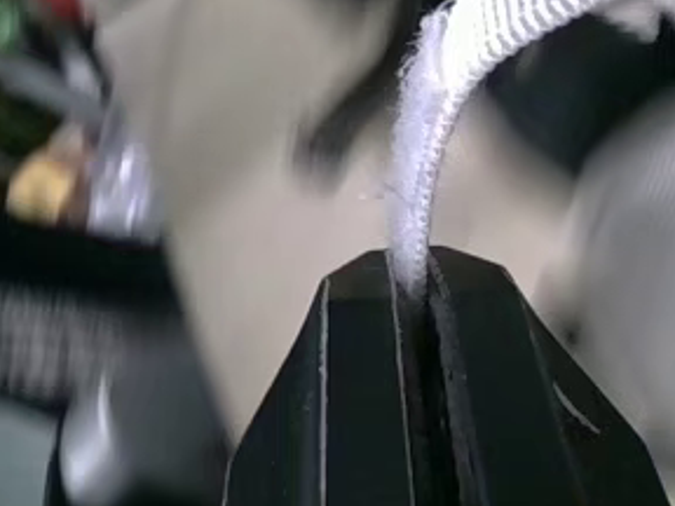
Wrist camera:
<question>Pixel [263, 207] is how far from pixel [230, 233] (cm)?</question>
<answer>That's roughly 1.4 cm.</answer>
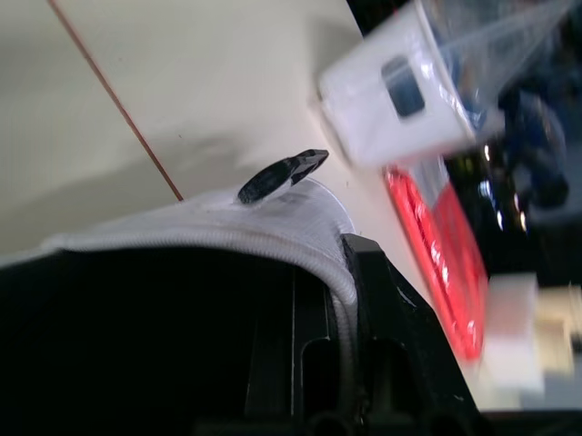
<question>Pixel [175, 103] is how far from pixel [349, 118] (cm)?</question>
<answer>That's roughly 13.7 cm.</answer>
